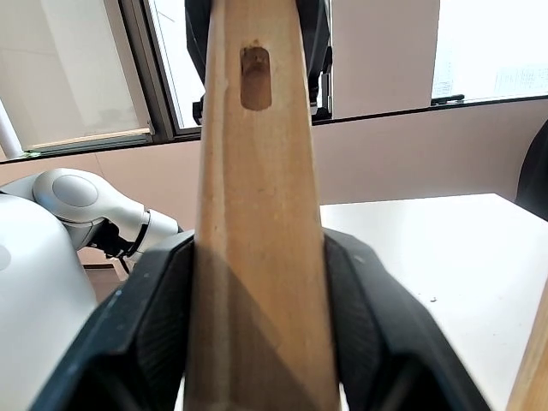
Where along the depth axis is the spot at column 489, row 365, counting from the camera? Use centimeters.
34.3
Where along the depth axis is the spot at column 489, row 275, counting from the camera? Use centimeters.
49.3
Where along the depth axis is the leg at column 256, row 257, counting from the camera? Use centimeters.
7.7
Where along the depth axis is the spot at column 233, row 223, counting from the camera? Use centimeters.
8.2
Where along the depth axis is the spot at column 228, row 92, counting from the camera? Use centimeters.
9.8
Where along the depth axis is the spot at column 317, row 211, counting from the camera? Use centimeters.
8.6
